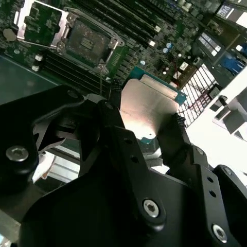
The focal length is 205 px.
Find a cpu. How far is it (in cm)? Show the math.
Pixel: (151, 100)
Endpoints: (122, 89), (167, 120)
Size in pixels = sqrt((167 - 122)^2 + (120 - 89)^2) = 55 px
True size: about 4.1 cm
Distance from the camera = focal length * true size / size in pixels = 205 * 4.1 / 55 = 15.3 cm
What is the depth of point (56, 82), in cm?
36.8
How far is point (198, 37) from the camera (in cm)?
30.6
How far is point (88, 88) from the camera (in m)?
0.373
